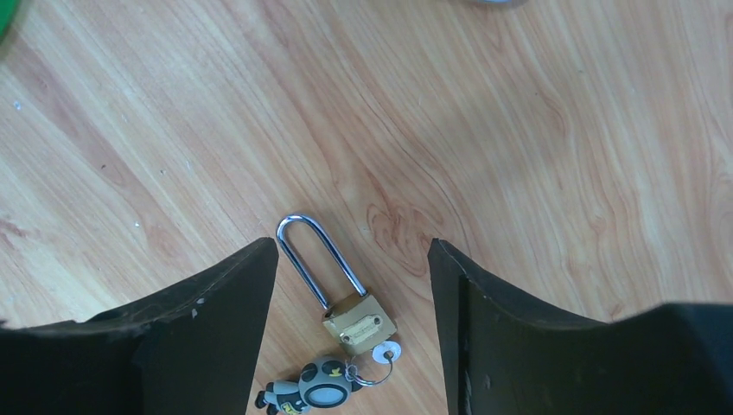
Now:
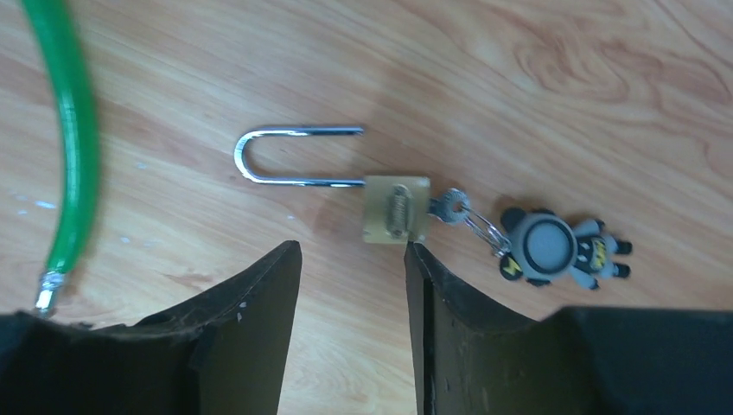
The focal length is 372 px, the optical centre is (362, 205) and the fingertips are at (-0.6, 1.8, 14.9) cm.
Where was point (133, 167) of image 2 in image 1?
[8, 102]
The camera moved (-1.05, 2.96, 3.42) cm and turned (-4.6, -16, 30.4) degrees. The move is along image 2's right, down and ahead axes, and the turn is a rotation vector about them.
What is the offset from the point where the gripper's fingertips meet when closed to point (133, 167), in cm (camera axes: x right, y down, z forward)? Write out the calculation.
Match in image 1: (8, 102)
Lens distortion: small
With the camera's turn undone = (8, 102) rotated by (4.6, 16, -30.4) degrees = (154, 229)
Disparity in y = 229 - 167 = 62 px
Pixels from centre = 229 - 205 = 24 px
Depth = (focal length * move down - pixels from centre * move ahead) / disparity = (372 * 2.96 - 24 * 3.42) / 62 = (1101.12 - 82.08) / 62 = 1019.04 / 62 = 16.4 cm
Right of the camera = (x - centre x) * depth / focal length = (133 - 362) * 16.4 / 372 = -10.1 cm
Down from the camera = (y - centre y) * depth / focal length = (167 - 205) * 16.4 / 372 = -1.7 cm
Offset = (right, down, depth) - fingertips = (-10.1, -1.7, 16.4) - (-0.6, 1.8, 14.9) = (-9.5, -3.5, 1.5) cm
Is that point where the fingertips would close? no
